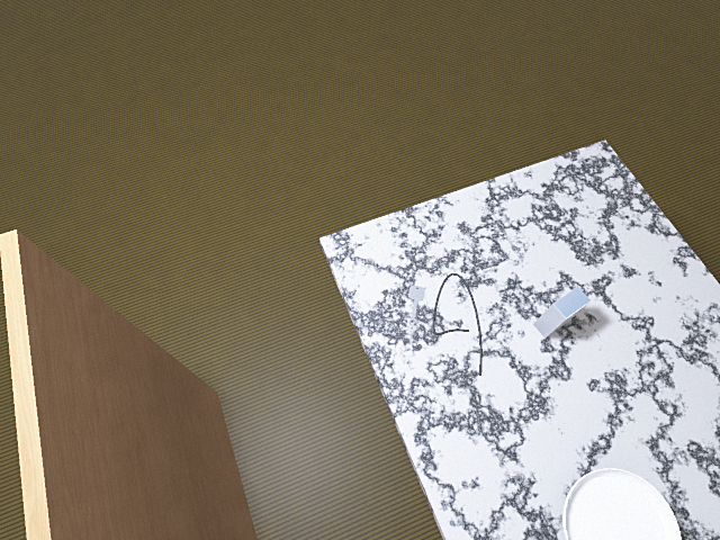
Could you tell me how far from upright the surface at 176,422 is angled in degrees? ~0 degrees
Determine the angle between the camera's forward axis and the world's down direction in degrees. ~26 degrees
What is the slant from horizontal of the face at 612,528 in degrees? ~0 degrees
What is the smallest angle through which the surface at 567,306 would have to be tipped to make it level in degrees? ~0 degrees
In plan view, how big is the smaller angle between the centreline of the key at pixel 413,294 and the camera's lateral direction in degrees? ~80 degrees
